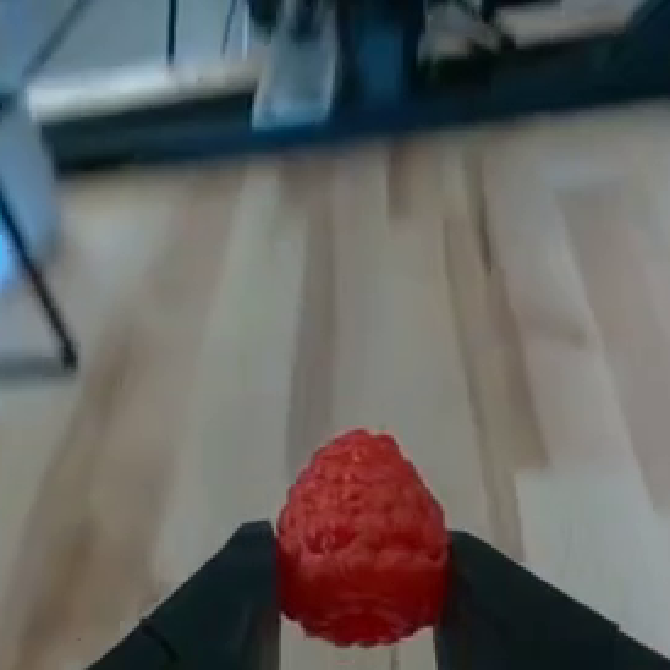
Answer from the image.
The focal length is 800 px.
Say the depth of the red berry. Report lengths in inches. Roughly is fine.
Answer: 4
